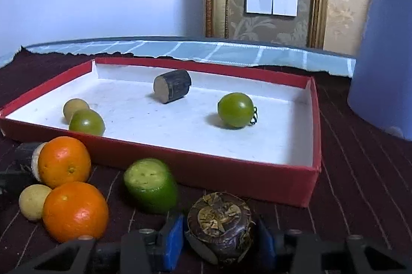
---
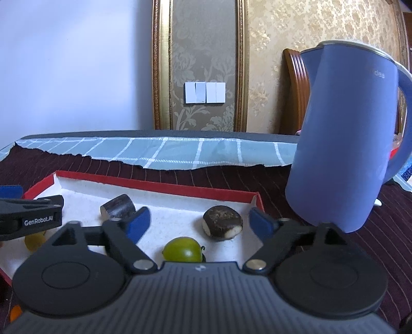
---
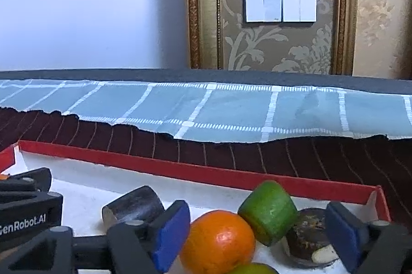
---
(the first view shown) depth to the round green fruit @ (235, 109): 25.3 cm
